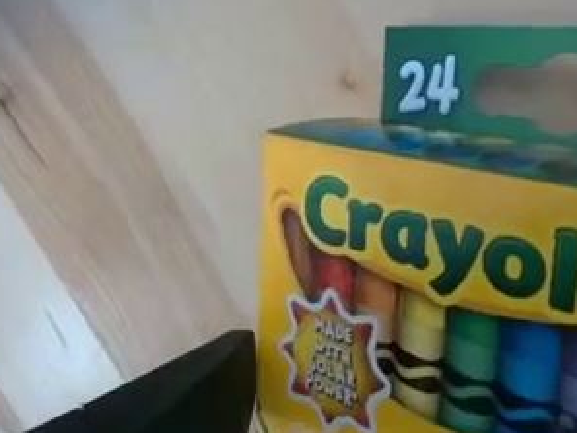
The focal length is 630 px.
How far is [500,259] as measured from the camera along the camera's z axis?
0.071 metres

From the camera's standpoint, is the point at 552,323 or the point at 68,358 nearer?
the point at 552,323

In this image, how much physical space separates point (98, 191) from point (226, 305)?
0.118 feet

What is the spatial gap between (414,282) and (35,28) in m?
0.099

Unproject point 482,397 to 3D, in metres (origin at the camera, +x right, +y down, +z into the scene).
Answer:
(0.024, 0.022, 0.074)

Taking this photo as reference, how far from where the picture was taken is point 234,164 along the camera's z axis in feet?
0.413

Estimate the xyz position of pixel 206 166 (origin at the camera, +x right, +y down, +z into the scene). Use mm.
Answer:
(-15, -10, 128)

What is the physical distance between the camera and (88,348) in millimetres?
150

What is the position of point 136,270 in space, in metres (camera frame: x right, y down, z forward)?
(-0.031, 0.012, 0.140)

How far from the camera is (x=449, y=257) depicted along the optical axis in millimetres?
75

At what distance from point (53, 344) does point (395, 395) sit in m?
0.099

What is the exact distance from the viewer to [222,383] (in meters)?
0.092

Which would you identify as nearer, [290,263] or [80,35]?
[290,263]

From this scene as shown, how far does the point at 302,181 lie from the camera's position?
0.292 feet

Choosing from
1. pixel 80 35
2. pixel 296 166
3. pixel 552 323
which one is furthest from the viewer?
pixel 80 35

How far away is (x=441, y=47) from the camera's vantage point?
97 millimetres

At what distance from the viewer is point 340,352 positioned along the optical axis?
88 millimetres

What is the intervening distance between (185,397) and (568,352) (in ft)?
0.156

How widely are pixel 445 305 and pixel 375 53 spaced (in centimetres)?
5.2

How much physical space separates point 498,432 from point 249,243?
67 millimetres

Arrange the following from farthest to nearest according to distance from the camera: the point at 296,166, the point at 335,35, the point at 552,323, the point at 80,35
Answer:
the point at 80,35
the point at 335,35
the point at 296,166
the point at 552,323

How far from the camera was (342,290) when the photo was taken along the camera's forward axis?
86 millimetres

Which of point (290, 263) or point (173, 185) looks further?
point (173, 185)
